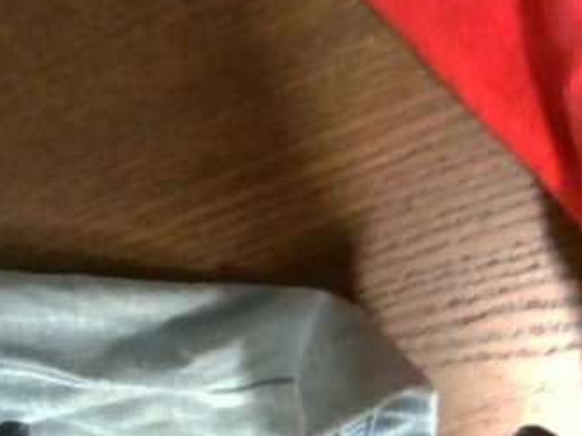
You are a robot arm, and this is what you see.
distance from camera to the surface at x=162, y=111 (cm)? About 12cm.
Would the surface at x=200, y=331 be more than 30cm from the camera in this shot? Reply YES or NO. NO.
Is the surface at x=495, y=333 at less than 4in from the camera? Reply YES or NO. NO.
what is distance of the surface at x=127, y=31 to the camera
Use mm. About 114mm.
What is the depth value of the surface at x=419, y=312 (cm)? About 13cm.
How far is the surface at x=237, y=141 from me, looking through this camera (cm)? About 12cm.
